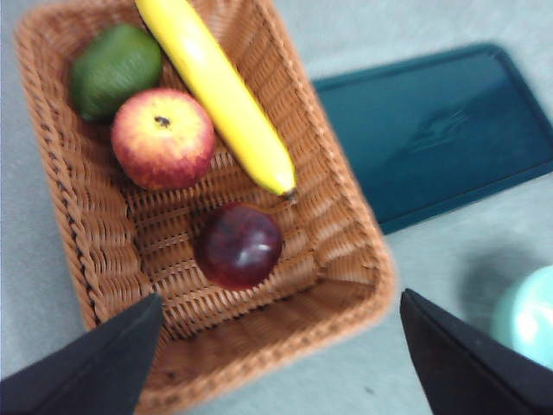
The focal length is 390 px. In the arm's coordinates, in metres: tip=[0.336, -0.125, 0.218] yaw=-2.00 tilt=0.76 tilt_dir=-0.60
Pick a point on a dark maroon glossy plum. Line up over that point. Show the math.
Dark maroon glossy plum: pixel (238, 246)
Where the gripper would land: (249, 337)
Error right in the picture ≈ -0.011 m
Error up in the picture ≈ 0.052 m
Picture right, in the arm's axes = (cos(yaw), sin(yaw)) = (cos(-2.00), sin(-2.00)) = (-0.416, -0.909)
Picture up, in the arm's axes = (-sin(yaw), cos(yaw)) = (0.909, -0.416)
Move = error right * picture right + error up * picture up = -0.011 * (-0.416, -0.909) + 0.052 * (0.909, -0.416) = (0.052, -0.012) m
Goal = tip + move = (0.336, -0.125) + (0.052, -0.012) = (0.388, -0.137) m
Distance to move = sqrt(0.052^2 + (-0.012)^2) = 0.053 m
Lined up to begin with (within 0.02 m)? 0.053 >= 0.02, so no
